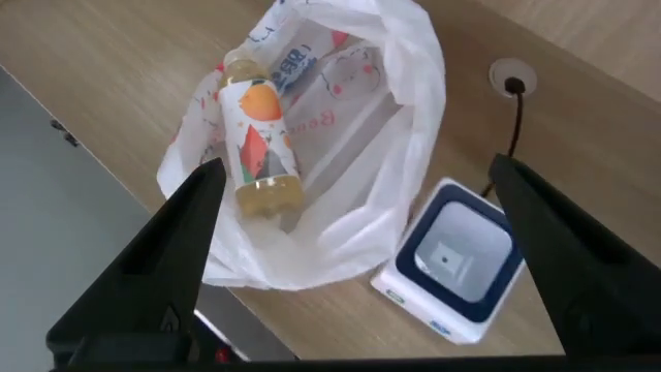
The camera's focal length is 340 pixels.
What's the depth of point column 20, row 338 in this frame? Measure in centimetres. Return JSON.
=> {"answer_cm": 95.1}
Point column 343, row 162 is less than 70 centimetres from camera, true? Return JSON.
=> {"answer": true}
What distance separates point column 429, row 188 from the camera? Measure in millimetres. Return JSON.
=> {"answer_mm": 356}
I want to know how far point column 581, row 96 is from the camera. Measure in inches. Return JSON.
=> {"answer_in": 15.7}
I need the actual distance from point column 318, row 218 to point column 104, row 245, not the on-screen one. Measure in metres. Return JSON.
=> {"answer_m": 1.023}
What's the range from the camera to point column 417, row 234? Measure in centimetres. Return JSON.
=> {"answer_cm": 28.1}
